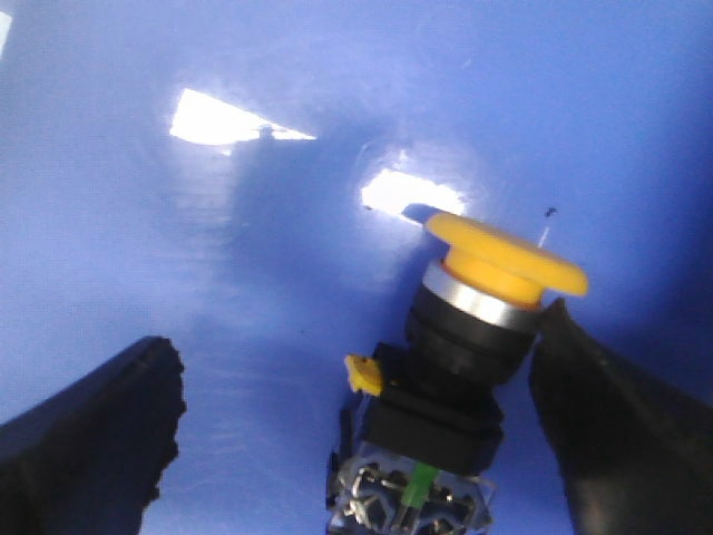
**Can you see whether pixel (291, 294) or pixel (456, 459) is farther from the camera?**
pixel (291, 294)

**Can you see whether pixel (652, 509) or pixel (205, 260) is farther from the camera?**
pixel (205, 260)

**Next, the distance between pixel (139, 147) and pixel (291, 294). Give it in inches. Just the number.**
2.0

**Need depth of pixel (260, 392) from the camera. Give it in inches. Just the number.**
5.6

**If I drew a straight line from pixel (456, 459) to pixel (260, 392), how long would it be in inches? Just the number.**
2.1

